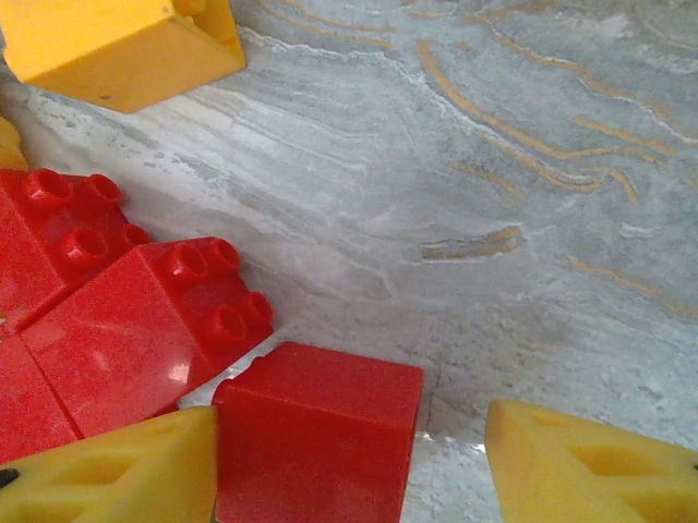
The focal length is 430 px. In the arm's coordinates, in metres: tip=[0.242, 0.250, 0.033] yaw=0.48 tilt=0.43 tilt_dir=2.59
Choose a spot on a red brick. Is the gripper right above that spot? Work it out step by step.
Red brick: pixel (315, 436)
Spot straight below the gripper: (355, 423)
Offset right in the image ≈ -0.005 m
Offset up in the image ≈ 0.001 m
Image right, in the arm's axes = (cos(yaw), sin(yaw)) = (cos(0.48), sin(0.48)) = (0.887, 0.462)
Image up, in the arm's axes = (-sin(yaw), cos(yaw)) = (-0.462, 0.887)
Move = offset right · image right + offset up · image up = -0.005 · (0.887, 0.462) + 0.001 · (-0.462, 0.887) = (-0.005, -0.001) m
New position = tip + move = (0.242, 0.250) + (-0.005, -0.001) = (0.237, 0.249) m
Length of the move = √((-0.005)² + (-0.001)²) = 0.005 m
Lined up (within 0.02 m)? 0.005 < 0.02, so yes
